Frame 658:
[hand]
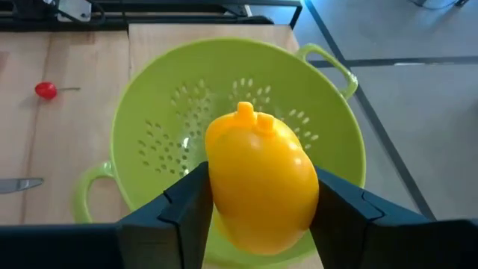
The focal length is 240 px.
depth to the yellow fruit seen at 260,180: 8.0 centimetres.
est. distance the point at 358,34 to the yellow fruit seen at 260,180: 242.7 centimetres.
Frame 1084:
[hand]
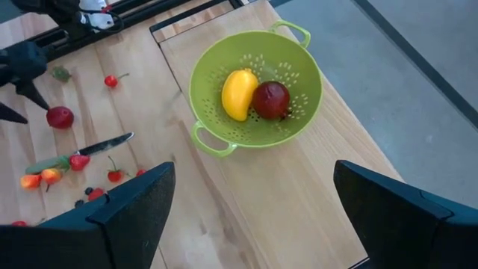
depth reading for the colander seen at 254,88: 31.1 centimetres.
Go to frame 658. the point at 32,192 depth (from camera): 29.8 centimetres.
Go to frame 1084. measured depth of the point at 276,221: 29.0 centimetres.
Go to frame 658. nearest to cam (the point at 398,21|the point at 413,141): The point at 413,141.
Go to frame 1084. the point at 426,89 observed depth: 143.4 centimetres.
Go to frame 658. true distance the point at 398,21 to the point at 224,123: 289.7 centimetres.
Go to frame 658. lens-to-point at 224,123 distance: 9.0 centimetres.
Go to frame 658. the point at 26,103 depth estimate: 35.2 centimetres.
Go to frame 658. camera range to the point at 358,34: 209.0 centimetres.
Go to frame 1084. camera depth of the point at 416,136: 134.0 centimetres.
